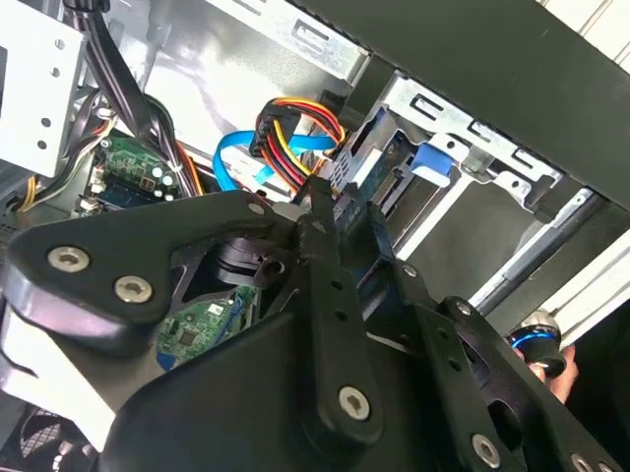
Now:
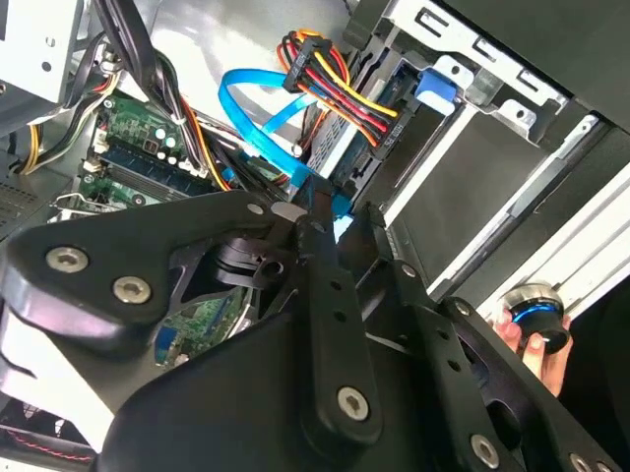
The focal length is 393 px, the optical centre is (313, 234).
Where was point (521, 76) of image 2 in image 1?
[515, 154]
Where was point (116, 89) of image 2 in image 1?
[113, 129]
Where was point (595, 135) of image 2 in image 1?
[589, 207]
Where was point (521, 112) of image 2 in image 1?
[516, 182]
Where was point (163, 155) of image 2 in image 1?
[160, 193]
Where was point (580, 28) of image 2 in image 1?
[573, 113]
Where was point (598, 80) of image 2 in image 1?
[592, 160]
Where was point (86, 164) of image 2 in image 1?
[83, 202]
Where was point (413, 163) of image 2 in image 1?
[409, 227]
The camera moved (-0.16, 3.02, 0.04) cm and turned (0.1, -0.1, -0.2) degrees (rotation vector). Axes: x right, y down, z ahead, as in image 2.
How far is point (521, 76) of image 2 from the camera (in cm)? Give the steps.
Match in image 1: (515, 154)
Lens distortion: small
With the camera's turn undone = (515, 154) rotated by (-0.1, 0.1, 0.2) degrees = (516, 155)
Shift in y = 155 - 76 = 79 px
Pixels from centre = 155 - 234 = -79 px
Depth = (focal length * move down - pixels from centre * move ahead) / shift = (393 * 3.02 - (-79) * 0.04) / 79 = (1186.86 - (-3.16)) / 79 = 1190.02 / 79 = 15.1 cm
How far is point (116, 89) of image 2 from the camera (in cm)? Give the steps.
Match in image 1: (113, 129)
Lens distortion: small
With the camera's turn undone = (113, 129) rotated by (-0.1, 0.1, 0.2) degrees = (114, 129)
Shift in y = 129 - 89 = 40 px
Pixels from centre = 129 - 234 = -105 px
Depth = (focal length * move down - pixels from centre * move ahead) / shift = (393 * 3.02 - (-105) * 0.04) / 40 = (1186.86 - (-4.2)) / 40 = 1191.06 / 40 = 29.8 cm
